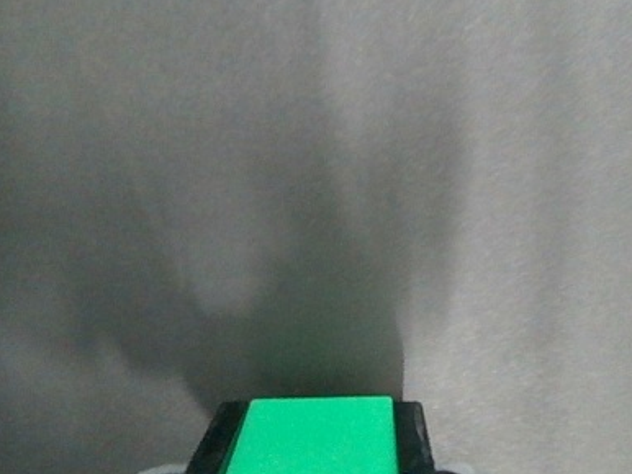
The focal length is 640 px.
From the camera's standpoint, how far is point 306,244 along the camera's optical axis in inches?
6.14

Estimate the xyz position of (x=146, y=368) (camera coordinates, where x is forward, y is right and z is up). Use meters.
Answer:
(0.165, -0.043, -0.033)

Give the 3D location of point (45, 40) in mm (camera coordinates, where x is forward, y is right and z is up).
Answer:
(144, -60, 44)

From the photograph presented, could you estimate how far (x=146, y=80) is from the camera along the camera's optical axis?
0.478 ft

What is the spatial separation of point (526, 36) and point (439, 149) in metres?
0.03

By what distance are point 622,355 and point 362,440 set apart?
7.6 cm

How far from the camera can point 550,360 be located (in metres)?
0.16

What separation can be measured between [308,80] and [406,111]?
0.02m

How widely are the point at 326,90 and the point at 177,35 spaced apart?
0.116 ft

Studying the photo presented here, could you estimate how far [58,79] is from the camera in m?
0.15

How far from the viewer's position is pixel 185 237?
0.511 feet

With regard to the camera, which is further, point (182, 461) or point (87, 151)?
point (182, 461)

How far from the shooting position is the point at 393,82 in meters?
0.14

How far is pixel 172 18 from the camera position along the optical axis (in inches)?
5.59

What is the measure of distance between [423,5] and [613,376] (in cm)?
10.9

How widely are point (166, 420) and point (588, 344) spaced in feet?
0.37

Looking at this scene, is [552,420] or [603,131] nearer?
[603,131]

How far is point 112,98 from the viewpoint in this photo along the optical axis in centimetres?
14.7

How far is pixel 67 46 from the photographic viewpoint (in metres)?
0.14

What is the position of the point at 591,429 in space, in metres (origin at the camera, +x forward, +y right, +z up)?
(0.170, 0.076, -0.053)
